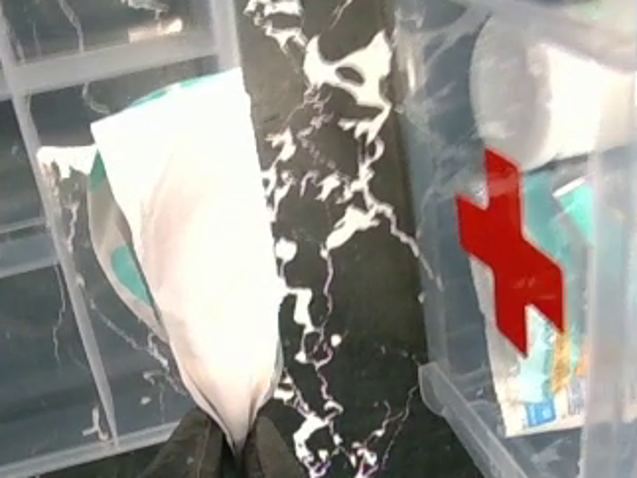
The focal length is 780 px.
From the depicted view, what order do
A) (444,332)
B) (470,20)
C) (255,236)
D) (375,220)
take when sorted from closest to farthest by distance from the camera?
(255,236) < (470,20) < (375,220) < (444,332)

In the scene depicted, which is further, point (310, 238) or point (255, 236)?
point (310, 238)

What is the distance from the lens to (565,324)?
239mm

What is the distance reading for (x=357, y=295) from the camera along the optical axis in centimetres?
27.8

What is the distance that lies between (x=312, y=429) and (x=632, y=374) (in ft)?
0.53

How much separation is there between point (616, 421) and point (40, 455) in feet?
0.64

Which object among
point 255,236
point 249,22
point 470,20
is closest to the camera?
point 255,236

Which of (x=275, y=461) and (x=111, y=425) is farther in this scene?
(x=111, y=425)

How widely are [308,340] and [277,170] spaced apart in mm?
66

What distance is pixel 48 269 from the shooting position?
23.6cm

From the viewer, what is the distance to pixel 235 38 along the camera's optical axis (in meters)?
0.23

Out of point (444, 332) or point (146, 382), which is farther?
point (444, 332)

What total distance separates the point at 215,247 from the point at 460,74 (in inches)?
5.96

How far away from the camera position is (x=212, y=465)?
0.353ft

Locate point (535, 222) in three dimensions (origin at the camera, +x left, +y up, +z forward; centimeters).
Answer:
(-6.2, 0.4, 23.3)

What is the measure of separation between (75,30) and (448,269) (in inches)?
5.89

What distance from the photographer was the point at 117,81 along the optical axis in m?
0.22

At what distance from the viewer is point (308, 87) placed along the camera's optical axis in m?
0.24

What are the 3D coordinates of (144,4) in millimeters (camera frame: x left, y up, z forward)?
(48, 63, 215)

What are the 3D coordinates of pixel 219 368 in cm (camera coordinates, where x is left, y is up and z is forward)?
(1.6, -2.2, 12.7)

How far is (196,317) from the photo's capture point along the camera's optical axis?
125 millimetres

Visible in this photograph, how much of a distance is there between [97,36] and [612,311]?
0.15 metres

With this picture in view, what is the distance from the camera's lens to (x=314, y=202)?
25.7 centimetres
